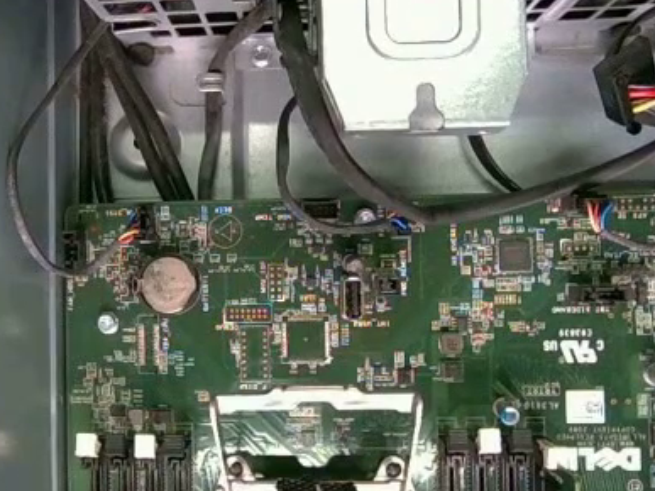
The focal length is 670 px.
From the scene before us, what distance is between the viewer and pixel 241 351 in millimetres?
241

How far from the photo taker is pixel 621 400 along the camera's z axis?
0.245 m

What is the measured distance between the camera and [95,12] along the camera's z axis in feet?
0.711

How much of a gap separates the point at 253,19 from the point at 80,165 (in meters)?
0.090

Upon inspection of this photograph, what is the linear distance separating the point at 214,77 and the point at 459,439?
15.5 centimetres

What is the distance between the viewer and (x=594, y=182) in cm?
23.4

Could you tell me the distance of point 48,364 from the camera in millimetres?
230

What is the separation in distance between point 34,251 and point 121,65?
3.22 inches

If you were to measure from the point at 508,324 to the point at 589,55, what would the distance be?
10.6cm

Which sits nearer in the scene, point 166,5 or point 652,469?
point 166,5

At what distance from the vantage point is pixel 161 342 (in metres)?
0.240

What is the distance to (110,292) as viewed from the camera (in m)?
0.240

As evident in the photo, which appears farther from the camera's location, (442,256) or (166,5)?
(442,256)

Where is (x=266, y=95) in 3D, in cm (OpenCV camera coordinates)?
(-2.4, -5.8, 25.6)

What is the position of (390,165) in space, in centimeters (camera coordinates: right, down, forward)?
(2.3, -3.0, 25.7)

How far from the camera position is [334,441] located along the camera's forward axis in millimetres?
233

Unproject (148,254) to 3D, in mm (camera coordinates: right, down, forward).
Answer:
(-66, 3, 240)

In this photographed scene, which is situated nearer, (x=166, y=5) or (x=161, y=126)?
(x=166, y=5)

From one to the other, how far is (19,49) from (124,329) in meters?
0.104

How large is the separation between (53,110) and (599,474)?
23.1 centimetres

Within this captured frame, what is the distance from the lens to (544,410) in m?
0.244
